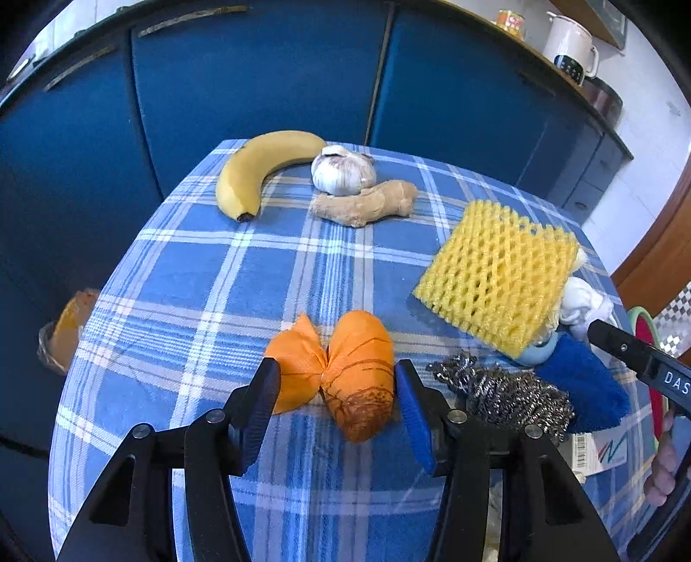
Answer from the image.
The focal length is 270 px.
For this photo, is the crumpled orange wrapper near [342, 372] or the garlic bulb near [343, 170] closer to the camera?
The crumpled orange wrapper, I think.
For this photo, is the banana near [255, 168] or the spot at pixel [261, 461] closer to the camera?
The spot at pixel [261, 461], I think.
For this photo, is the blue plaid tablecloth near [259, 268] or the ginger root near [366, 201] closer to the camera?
The blue plaid tablecloth, I think.
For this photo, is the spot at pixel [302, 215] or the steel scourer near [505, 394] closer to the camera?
The steel scourer near [505, 394], I think.
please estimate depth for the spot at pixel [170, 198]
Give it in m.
Estimated at 0.202 meters.
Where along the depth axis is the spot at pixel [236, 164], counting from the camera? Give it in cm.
About 18.2 centimeters.
